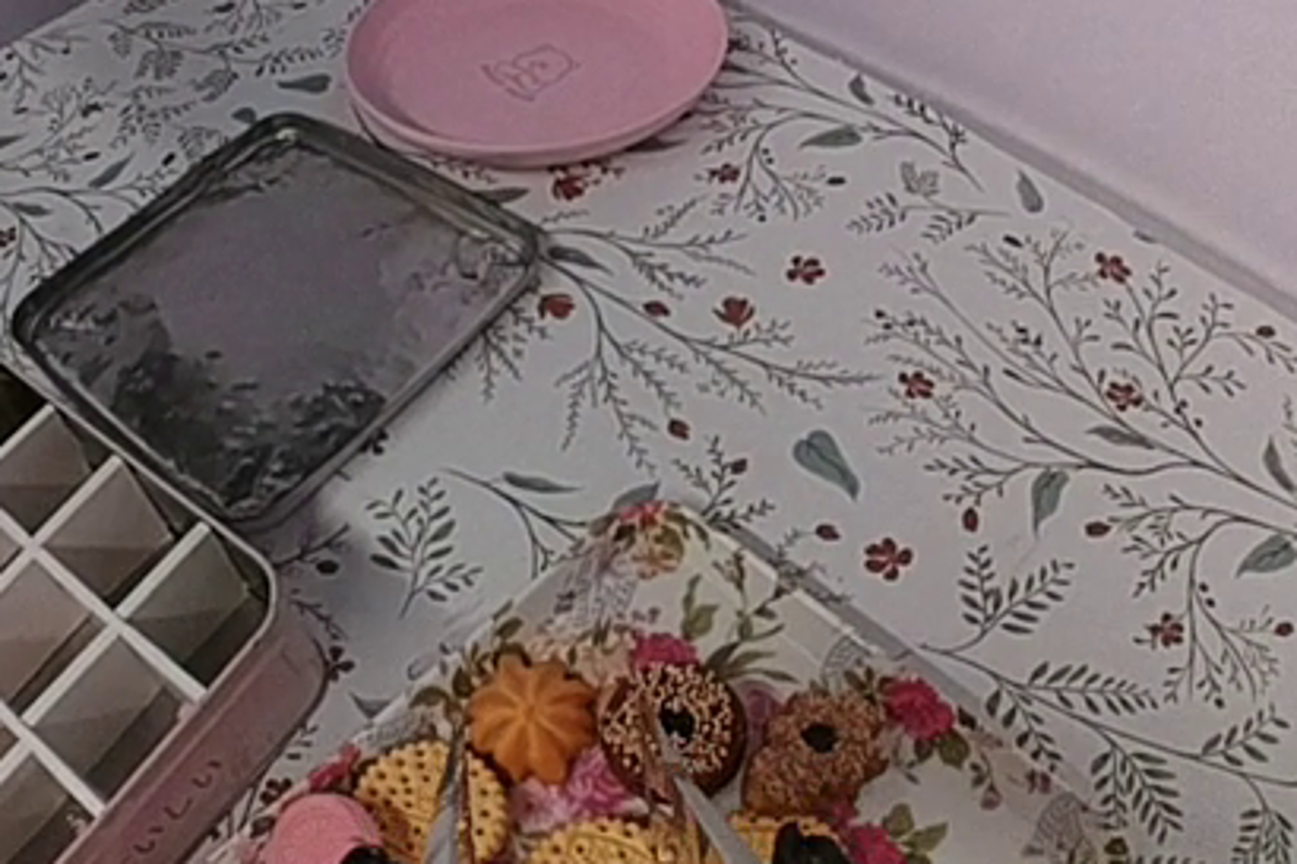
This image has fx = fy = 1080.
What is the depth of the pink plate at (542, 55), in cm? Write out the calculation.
Actual span ≈ 19.4 cm
Opposite edges: (349, 55), (722, 55)
Span in the image = 722 - 349 = 373 px
Depth = focal length · actual span / span in the image = 1080 · 19.4 / 373 = 56.2 cm
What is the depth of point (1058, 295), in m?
0.439
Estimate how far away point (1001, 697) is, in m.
0.325
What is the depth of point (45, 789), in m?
0.289
